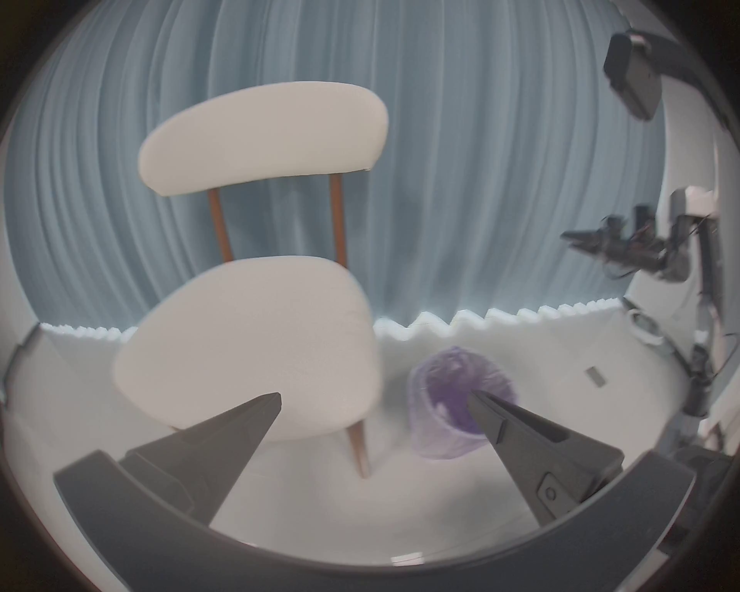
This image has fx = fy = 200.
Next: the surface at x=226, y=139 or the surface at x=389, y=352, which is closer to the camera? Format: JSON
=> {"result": "surface at x=226, y=139"}
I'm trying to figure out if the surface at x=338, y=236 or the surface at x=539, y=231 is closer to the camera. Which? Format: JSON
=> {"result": "surface at x=338, y=236"}
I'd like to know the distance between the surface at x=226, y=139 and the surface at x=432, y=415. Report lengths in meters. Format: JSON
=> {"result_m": 0.686}
